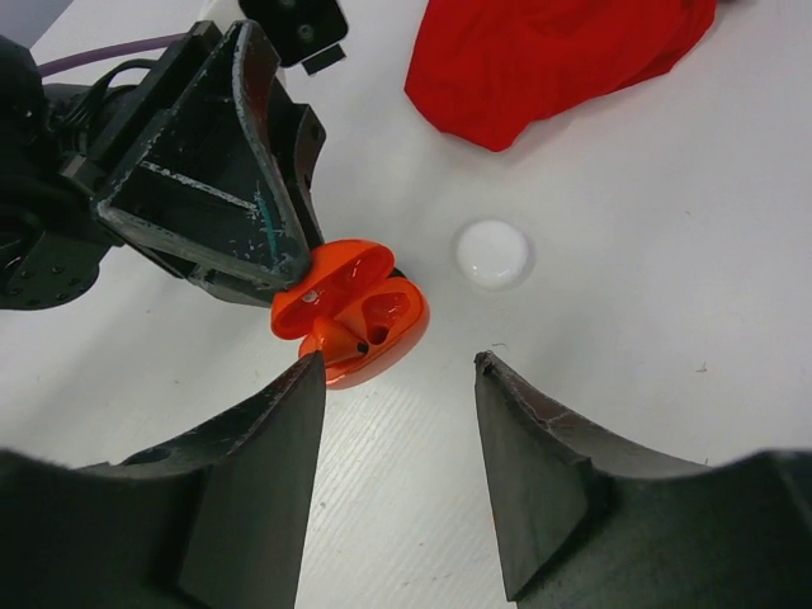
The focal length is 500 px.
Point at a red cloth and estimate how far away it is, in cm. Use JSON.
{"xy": [497, 66], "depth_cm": 35.6}
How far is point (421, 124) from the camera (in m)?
0.399
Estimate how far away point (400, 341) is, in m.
0.167
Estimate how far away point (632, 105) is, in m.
0.365
